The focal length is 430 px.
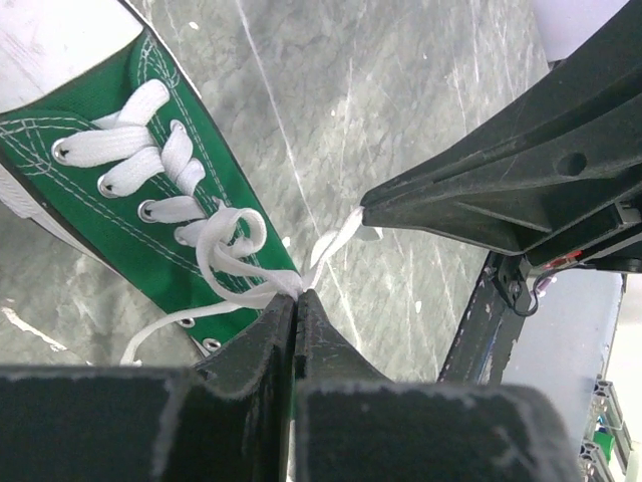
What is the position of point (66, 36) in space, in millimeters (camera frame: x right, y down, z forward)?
(-89, -71, 149)

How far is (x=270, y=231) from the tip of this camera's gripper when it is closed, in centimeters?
7.1

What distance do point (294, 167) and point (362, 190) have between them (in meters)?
0.067

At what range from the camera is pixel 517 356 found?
20.67 inches

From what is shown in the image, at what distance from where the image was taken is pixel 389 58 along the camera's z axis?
0.344 meters

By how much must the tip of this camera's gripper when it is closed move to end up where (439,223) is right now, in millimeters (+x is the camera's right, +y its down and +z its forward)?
(60, -26, 43)

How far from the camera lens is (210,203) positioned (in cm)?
18.0

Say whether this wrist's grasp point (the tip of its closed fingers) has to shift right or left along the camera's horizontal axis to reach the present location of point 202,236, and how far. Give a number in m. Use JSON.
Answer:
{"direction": "left", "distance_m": 0.037}

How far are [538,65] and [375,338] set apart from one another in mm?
449

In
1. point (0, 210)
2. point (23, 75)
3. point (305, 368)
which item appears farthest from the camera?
point (0, 210)

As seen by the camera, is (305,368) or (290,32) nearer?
(305,368)

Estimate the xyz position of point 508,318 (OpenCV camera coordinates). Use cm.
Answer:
(21.6, 9.0, 49.9)

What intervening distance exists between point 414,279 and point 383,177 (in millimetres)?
95

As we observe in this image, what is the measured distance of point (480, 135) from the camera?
0.168 metres

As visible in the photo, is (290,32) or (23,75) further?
(290,32)

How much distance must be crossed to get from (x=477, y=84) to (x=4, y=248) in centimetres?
43.3

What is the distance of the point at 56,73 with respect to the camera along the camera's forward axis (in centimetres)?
14.6

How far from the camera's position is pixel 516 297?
0.491 metres

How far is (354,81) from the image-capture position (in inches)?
12.42

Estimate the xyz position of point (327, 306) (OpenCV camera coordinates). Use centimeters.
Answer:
(0.5, 4.5, 30.0)

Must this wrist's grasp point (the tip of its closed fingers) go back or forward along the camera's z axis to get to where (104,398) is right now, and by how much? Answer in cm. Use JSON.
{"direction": "back", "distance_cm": 11.6}

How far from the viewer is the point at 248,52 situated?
0.251 meters

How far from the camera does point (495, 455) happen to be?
0.030 m

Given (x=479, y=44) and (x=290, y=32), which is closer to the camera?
(x=290, y=32)

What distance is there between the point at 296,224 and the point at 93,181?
141 millimetres

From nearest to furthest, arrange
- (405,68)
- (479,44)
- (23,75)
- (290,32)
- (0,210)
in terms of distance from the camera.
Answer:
(23,75) < (0,210) < (290,32) < (405,68) < (479,44)
